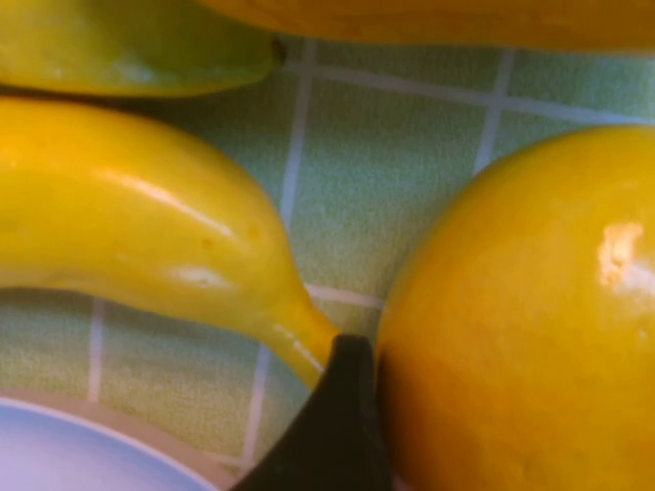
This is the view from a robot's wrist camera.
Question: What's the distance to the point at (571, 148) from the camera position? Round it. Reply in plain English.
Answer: 10 cm.

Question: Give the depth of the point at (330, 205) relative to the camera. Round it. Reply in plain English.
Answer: 13 cm or so.

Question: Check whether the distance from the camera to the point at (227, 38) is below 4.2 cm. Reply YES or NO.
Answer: NO

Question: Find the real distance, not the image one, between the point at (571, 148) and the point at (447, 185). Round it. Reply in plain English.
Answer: Somewhere around 3 cm.

